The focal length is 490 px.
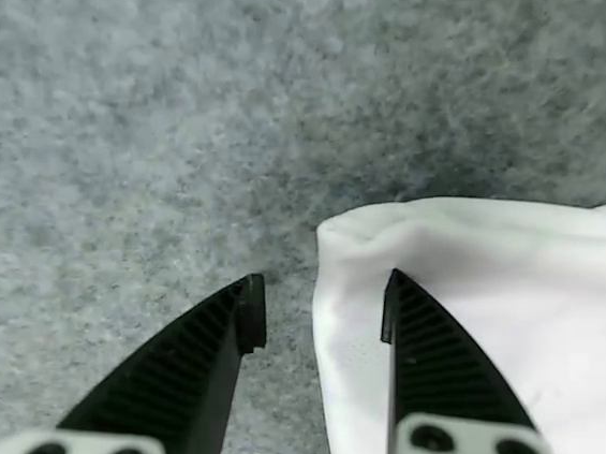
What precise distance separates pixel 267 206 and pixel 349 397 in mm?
69

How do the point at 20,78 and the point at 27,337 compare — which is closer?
the point at 20,78

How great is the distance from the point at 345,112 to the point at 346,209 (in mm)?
24

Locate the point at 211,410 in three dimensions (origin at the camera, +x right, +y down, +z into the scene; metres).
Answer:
(-0.017, 0.034, 0.092)

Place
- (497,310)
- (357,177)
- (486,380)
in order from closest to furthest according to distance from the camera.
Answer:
(486,380)
(357,177)
(497,310)

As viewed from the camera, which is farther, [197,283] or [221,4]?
[197,283]

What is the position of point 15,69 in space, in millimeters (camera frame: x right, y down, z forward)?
(-58, -32, 96)

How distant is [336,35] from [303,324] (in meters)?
0.073

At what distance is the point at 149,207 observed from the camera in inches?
4.46

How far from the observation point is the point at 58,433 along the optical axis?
0.075 metres

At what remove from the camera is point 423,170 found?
0.112m

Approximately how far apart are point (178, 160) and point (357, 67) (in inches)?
1.72

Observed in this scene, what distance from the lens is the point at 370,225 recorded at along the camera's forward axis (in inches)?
4.58

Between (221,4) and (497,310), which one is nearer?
(221,4)

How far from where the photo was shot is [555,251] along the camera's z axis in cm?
12.4

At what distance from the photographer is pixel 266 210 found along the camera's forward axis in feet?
0.379

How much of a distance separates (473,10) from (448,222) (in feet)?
0.153

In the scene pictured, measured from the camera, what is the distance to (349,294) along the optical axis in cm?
12.8

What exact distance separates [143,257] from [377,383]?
0.077 metres

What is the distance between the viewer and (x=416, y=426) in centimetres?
8.0

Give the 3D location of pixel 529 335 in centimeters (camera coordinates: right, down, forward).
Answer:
(6.3, 3.0, 14.1)

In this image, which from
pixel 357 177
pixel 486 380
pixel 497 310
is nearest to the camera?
pixel 486 380

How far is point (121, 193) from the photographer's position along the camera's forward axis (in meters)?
0.111
